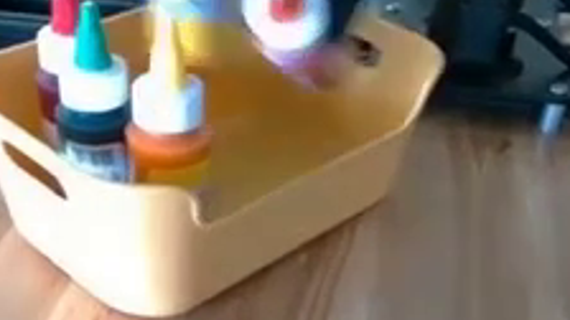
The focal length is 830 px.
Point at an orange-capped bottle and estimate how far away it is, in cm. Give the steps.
Position in the image: (171, 138)
Edges: (133, 102), (202, 102)
Size in the image = 202 − 133 = 69 px
True size ≈ 2.8 cm
Distance = focal length × true size / size in the image = 830 × 2.8 / 69 = 33.7 cm
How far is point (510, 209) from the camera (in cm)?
43.6
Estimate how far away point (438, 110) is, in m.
0.522
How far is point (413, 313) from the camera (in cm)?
36.9
